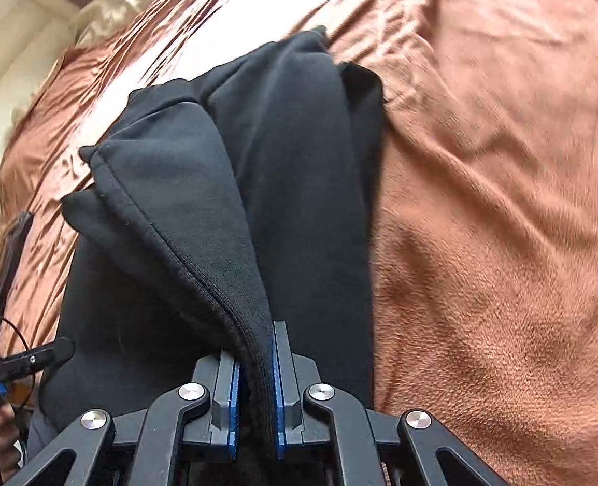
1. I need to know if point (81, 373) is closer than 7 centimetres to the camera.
nope
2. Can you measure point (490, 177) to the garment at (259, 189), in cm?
roughly 12.9 centimetres
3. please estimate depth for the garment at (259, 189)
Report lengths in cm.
roughly 16.1 centimetres
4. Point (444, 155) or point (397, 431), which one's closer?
point (397, 431)
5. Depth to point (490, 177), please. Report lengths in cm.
roughly 16.0 centimetres
